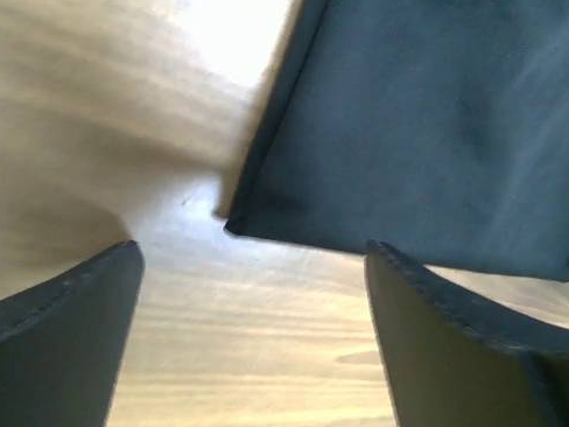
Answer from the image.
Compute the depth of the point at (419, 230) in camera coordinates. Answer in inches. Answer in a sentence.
The estimated depth of the point at (419, 230) from the camera is 8.7 in.
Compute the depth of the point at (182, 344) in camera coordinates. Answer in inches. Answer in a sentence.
The estimated depth of the point at (182, 344) from the camera is 7.2 in.
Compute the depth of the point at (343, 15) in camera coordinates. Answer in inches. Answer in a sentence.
The estimated depth of the point at (343, 15) from the camera is 6.0 in.
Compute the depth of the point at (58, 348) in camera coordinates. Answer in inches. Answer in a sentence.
The estimated depth of the point at (58, 348) from the camera is 3.7 in.
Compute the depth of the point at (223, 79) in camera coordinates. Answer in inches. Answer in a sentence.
The estimated depth of the point at (223, 79) from the camera is 5.7 in.
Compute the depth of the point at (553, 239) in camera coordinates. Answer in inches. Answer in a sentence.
The estimated depth of the point at (553, 239) from the camera is 11.1 in.
